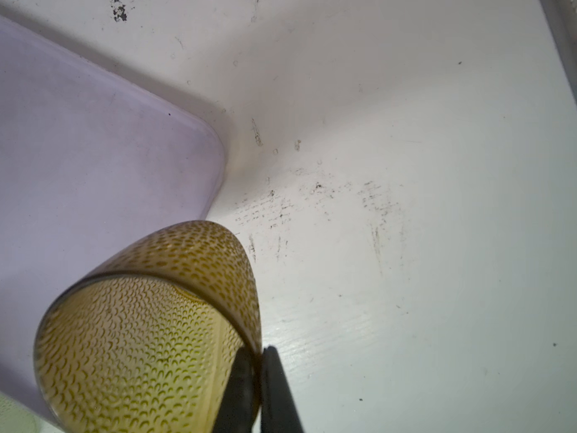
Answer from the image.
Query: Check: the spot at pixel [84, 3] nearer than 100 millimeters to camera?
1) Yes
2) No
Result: 2) No
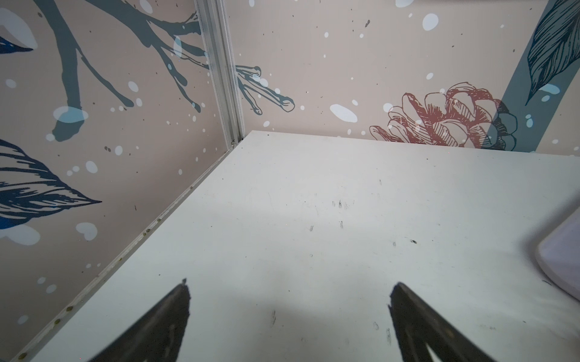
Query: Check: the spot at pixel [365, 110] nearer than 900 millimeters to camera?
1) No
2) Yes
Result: 2) Yes
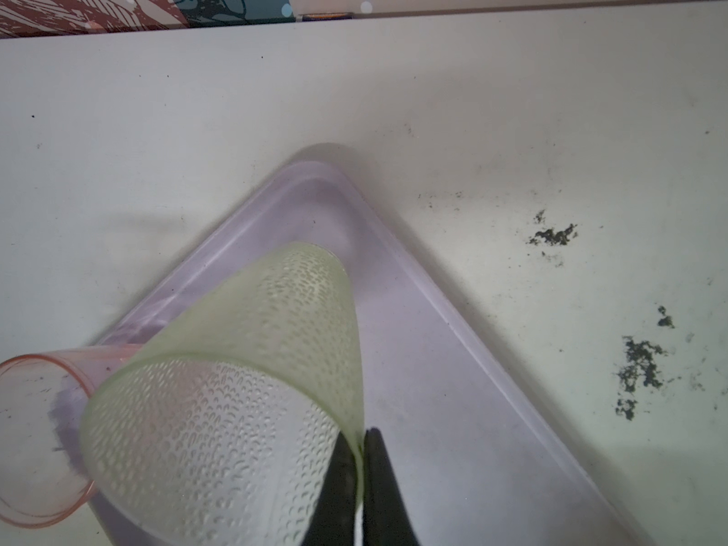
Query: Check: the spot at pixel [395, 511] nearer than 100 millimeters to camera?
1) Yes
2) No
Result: 1) Yes
